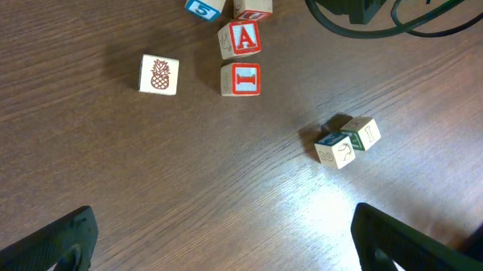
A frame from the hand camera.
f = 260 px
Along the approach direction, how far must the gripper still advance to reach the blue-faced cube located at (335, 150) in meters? Approximately 0.183 m
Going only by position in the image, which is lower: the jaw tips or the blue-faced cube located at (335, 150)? The jaw tips
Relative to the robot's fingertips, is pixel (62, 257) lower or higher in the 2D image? Lower
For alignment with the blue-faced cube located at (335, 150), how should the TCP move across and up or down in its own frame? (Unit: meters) Right 0.124 m and down 0.082 m
